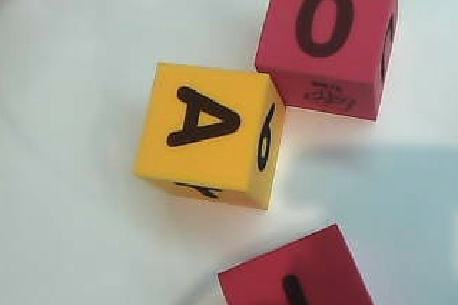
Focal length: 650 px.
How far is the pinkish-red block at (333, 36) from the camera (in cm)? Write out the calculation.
Actual span ≈ 5.3 cm
Opposite edges: (264, 24), (391, 46)
Apparent span = sqrt((391 - 264)^2 + (46 - 24)^2) = 129 px
Distance = focal length * actual span / apparent span = 650 * 5.3 / 129 = 26.7 cm
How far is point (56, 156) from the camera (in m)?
0.335
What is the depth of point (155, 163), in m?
0.268
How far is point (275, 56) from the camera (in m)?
0.268
